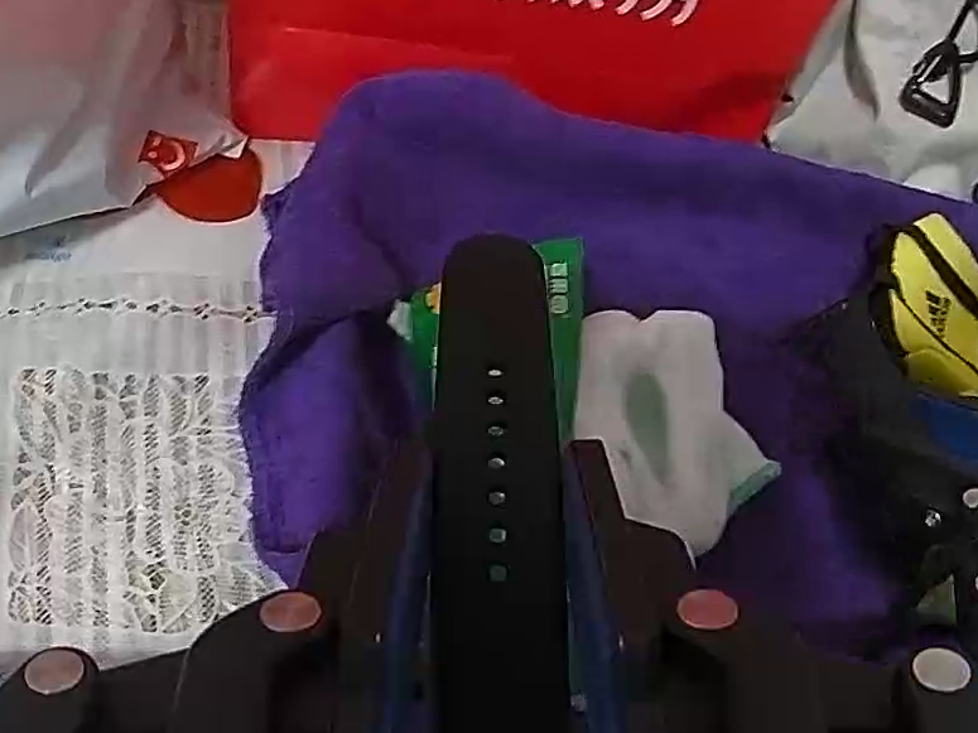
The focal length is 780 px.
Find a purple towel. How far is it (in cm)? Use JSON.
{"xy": [695, 199], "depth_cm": 29.8}
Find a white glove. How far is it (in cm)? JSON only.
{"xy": [670, 414], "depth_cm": 21.0}
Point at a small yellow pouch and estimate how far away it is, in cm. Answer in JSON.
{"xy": [935, 307], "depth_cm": 29.9}
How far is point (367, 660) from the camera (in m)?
0.071
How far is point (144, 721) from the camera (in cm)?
6.4
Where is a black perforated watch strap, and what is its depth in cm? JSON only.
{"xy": [500, 401], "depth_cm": 12.8}
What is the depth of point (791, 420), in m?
0.259
